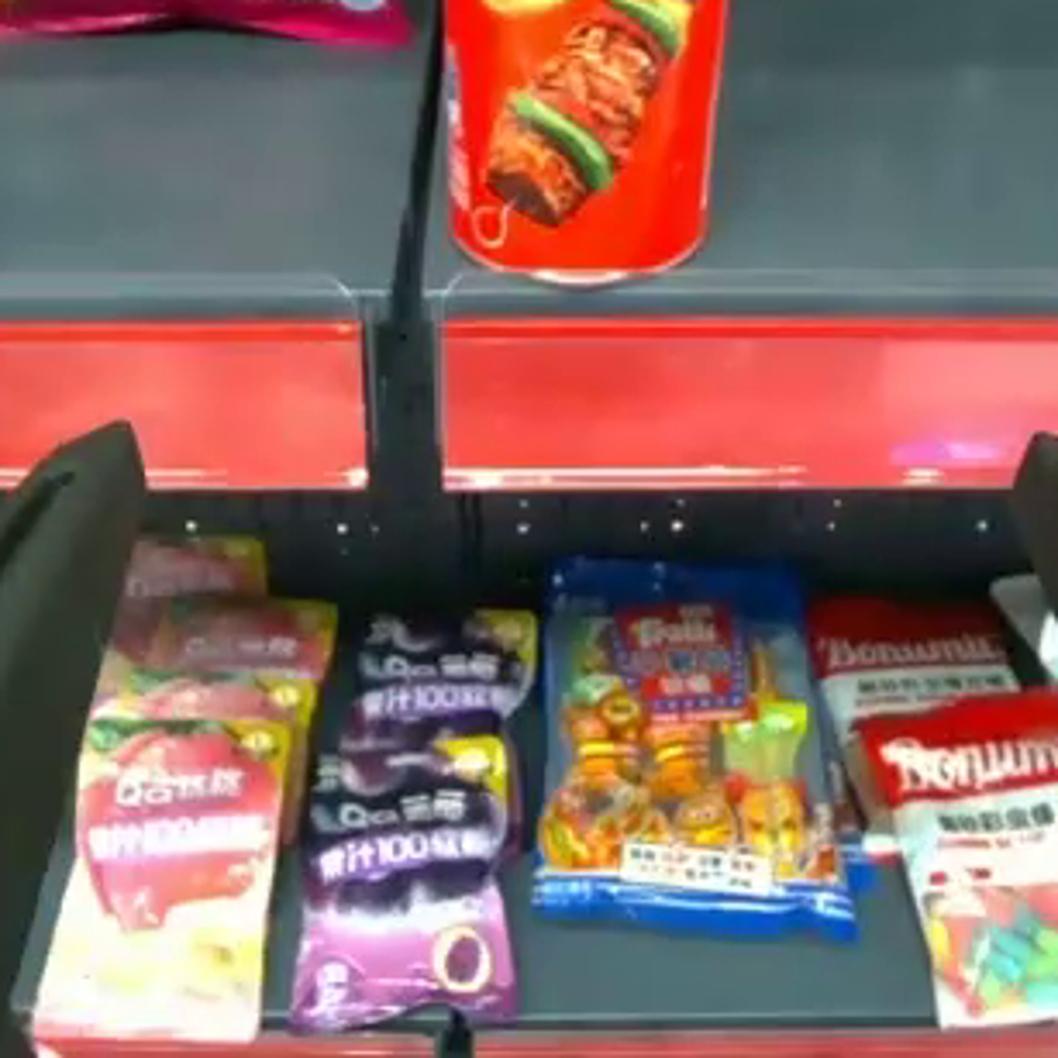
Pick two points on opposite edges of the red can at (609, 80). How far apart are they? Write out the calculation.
Real size ≈ 5.8 cm
Opposite edges: (453, 80), (718, 80)
Apparent size = 718 - 453 = 265 px
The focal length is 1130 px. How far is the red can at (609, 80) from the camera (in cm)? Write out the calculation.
Depth = focal length · real size / apparent size = 1130 · 5.8 / 265 = 24.7 cm
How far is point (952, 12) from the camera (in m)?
0.394
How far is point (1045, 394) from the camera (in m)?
0.259
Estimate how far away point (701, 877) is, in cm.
56.6
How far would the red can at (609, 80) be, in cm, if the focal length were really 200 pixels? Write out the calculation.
Depth = focal length · real size / apparent size = 200 · 5.8 / 265 = 4.4 cm
